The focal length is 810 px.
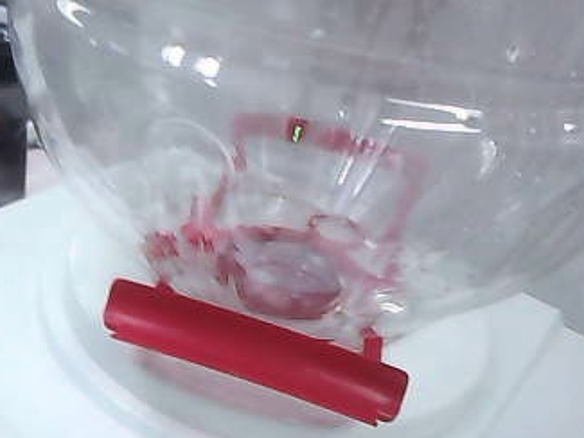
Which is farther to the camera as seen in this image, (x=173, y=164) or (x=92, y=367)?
(x=92, y=367)

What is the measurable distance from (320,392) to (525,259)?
0.081 meters

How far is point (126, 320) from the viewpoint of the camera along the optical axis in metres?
0.283

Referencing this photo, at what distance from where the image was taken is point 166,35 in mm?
231

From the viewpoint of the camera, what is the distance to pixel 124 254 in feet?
1.216

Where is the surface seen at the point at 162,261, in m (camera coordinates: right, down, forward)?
(-0.046, 0.015, 0.290)

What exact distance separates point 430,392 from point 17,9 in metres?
0.217

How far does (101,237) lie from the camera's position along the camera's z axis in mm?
380

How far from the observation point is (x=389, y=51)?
217 mm

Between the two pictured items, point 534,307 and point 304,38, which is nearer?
point 304,38

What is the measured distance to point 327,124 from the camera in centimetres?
23.1

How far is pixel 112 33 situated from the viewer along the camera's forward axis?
0.792ft

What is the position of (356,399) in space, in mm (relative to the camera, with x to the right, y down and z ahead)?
(22, 61, 279)

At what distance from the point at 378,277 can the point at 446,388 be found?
0.091 metres

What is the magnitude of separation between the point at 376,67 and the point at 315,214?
0.175 feet

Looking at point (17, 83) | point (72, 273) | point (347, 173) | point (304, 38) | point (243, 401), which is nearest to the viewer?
point (304, 38)

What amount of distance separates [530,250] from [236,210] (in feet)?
0.322

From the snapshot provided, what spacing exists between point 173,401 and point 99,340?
41mm

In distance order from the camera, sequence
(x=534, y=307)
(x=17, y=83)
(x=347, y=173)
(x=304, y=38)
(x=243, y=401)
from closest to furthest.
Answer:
(x=304, y=38), (x=347, y=173), (x=243, y=401), (x=534, y=307), (x=17, y=83)

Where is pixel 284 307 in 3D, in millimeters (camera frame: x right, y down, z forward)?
(-3, 31, 282)

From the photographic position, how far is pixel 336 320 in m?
0.286

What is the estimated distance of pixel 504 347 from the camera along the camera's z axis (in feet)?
1.318

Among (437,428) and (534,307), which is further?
(534,307)
